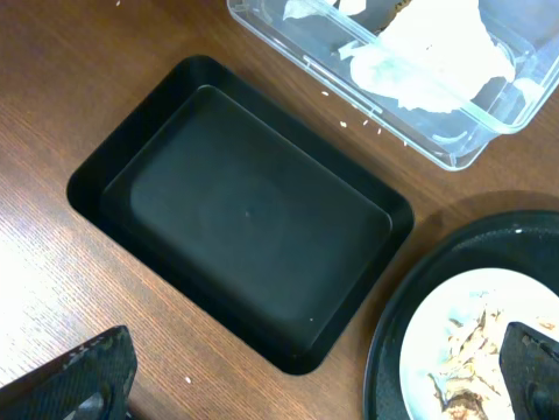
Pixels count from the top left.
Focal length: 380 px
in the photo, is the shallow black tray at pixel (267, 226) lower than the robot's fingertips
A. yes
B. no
B
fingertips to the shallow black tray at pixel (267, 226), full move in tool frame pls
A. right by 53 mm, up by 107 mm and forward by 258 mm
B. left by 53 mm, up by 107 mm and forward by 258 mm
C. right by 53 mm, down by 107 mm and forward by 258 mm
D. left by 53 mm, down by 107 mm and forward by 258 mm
D
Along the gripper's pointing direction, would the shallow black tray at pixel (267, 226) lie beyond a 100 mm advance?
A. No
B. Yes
B
